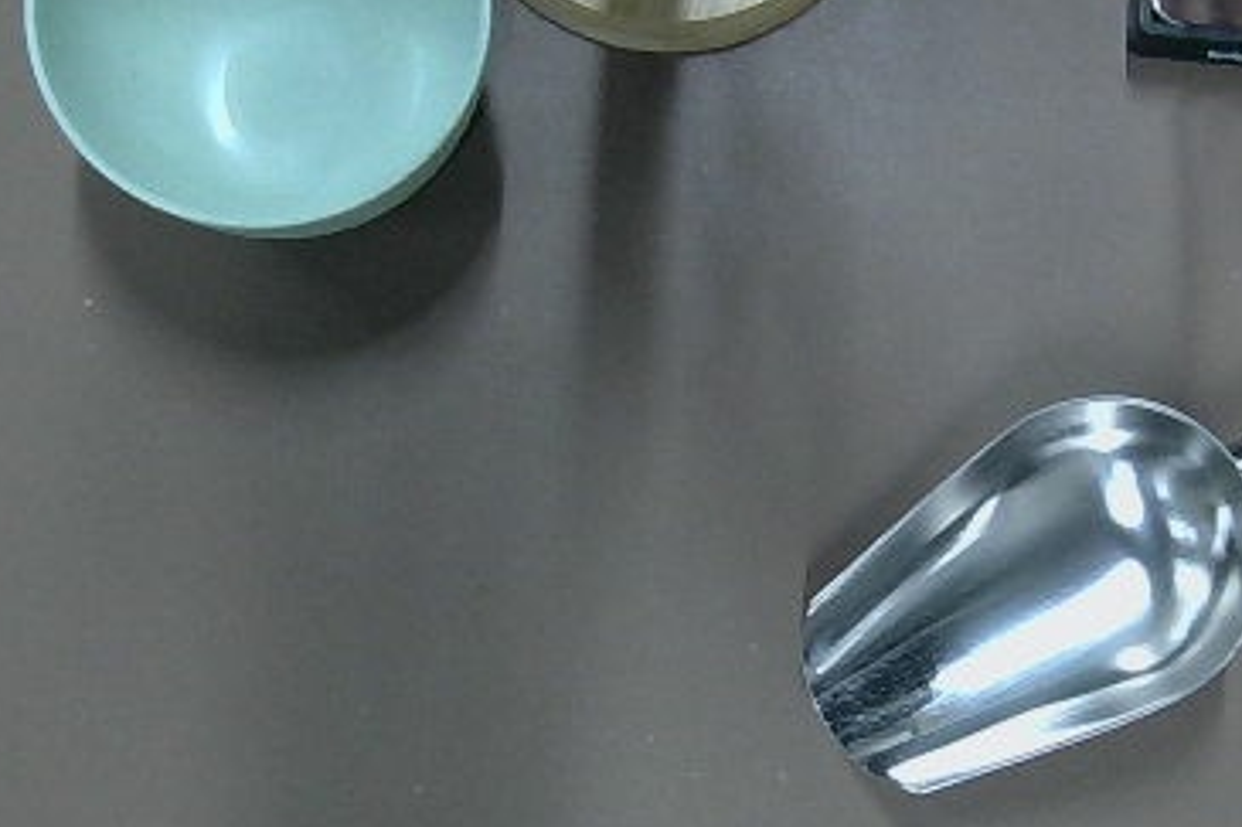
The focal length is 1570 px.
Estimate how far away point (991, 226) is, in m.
0.520
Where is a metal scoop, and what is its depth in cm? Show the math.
Pixel: (1076, 576)
Endpoints: (1109, 396), (1236, 651)
Size in the image = √((1236 - 1109)² + (651 - 396)²) = 285 px
Physical size ≈ 8.6 cm
Depth = focal length · physical size / size in the image = 1570 · 8.6 / 285 = 47.4 cm
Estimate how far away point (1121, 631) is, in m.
0.487
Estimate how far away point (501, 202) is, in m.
0.513
